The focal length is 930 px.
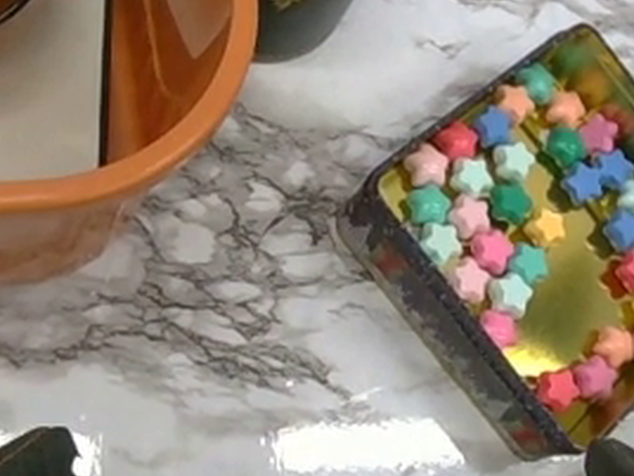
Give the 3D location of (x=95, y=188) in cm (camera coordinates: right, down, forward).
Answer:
(-6.4, -1.4, 27.7)

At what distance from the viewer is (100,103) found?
42.2 cm

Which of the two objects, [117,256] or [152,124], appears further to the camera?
[117,256]

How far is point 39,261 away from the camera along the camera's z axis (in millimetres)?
368

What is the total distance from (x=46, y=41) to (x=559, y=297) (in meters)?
0.292

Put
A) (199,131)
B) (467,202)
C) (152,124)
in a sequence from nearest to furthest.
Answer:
1. (199,131)
2. (152,124)
3. (467,202)

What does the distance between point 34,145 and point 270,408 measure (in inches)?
6.32

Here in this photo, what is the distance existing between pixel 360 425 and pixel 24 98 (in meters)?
0.216

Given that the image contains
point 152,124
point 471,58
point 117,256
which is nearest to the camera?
point 152,124

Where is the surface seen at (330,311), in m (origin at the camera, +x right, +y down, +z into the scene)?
(0.007, 0.038, 0.470)

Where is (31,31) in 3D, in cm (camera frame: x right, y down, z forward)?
(-12.4, -8.9, 42.4)

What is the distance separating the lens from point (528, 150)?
535 mm

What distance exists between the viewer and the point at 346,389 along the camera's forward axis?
460 mm

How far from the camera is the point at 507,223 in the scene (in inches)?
20.07

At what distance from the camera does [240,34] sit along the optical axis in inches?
12.16

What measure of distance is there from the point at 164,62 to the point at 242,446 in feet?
0.581

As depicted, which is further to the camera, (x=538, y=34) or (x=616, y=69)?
(x=538, y=34)

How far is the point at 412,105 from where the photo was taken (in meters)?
0.522

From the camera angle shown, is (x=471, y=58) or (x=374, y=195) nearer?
(x=374, y=195)

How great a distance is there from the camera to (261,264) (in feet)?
1.533

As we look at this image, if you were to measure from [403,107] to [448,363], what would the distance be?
0.145 m

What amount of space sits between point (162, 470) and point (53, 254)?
0.400 feet

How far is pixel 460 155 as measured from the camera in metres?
0.503
